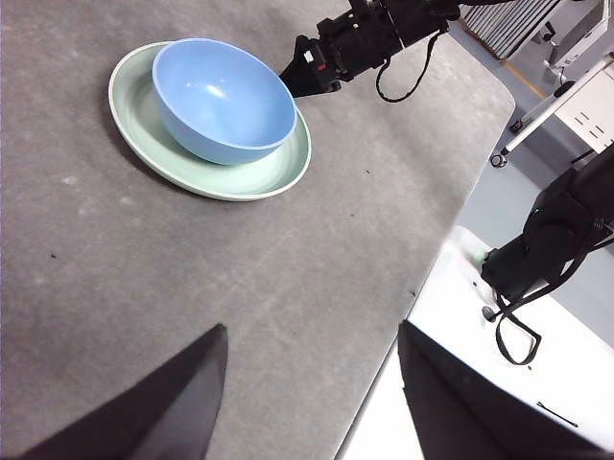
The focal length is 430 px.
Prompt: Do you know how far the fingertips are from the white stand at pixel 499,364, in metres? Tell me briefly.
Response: Close to 0.413 m.

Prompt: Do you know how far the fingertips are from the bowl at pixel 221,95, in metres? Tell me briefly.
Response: Close to 0.400 m.

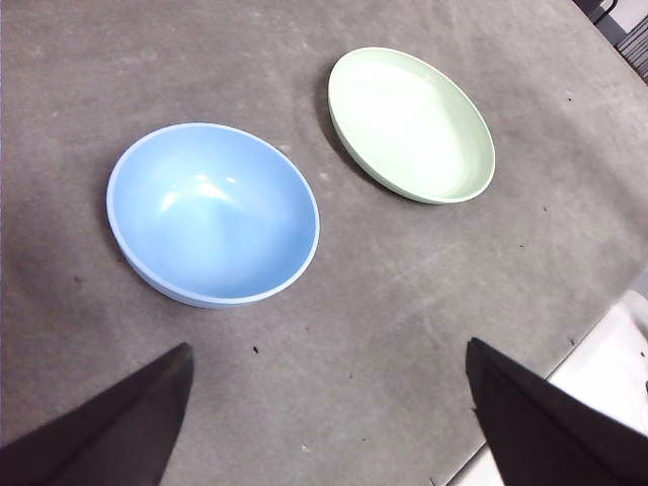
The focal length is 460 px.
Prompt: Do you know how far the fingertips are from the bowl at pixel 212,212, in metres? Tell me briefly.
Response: Close to 0.247 m.

